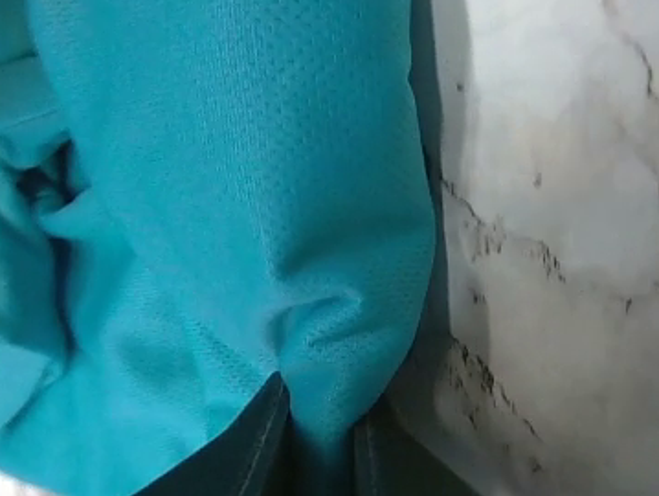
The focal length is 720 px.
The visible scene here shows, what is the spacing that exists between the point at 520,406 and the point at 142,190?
0.08m

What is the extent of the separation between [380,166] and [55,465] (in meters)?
0.17

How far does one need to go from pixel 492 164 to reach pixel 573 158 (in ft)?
0.05

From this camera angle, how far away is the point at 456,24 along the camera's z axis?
0.382ft

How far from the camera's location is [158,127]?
130 mm

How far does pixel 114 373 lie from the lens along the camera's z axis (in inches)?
7.27

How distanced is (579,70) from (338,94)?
36 millimetres

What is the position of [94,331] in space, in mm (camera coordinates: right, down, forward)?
(-63, 23, 194)

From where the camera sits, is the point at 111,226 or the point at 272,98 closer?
the point at 272,98

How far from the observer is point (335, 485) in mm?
115

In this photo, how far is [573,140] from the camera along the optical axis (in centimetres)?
10.8

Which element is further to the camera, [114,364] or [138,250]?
[114,364]

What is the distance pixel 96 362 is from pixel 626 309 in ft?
0.47

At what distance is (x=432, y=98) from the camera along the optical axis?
0.12m

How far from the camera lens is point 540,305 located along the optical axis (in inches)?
4.69

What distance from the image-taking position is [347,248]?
118 millimetres

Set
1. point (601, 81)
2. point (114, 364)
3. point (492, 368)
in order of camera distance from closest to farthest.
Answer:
point (601, 81)
point (492, 368)
point (114, 364)

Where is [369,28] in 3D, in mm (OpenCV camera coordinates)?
(6, -33, 112)

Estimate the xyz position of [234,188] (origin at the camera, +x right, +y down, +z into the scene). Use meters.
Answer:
(-0.016, -0.010, 0.120)

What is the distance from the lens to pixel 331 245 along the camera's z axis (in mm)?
117

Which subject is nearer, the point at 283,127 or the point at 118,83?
the point at 283,127

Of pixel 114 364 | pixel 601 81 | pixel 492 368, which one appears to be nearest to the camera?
pixel 601 81
